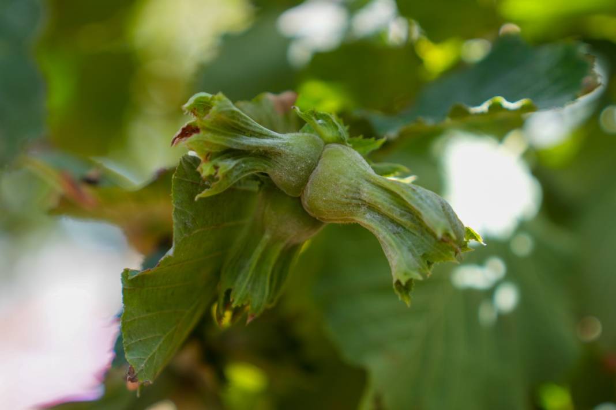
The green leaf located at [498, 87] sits 349 mm from the camera.
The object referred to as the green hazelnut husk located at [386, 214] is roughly 41 mm long.
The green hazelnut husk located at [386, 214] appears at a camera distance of 238 mm.
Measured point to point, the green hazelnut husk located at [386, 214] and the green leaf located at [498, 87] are 129 mm apart.
